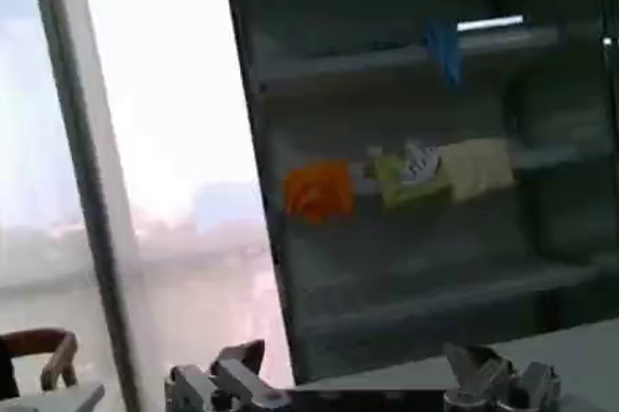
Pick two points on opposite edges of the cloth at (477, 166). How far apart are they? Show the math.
True span ≈ 14.9 cm
Edges: (470, 140), (485, 191)
Apparent span = √((485 − 470)² + (191 − 140)²) = 53 px
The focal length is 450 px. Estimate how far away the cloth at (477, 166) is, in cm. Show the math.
Depth = focal length × true span ÷ apparent span = 450 × 14.9 ÷ 53 = 126.5 cm
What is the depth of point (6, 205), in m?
1.725
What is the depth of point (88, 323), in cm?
178.6
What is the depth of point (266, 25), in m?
1.565
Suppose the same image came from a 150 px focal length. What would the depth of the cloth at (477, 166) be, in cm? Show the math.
Depth = focal length × true span ÷ apparent span = 150 × 14.9 ÷ 53 = 42.2 cm
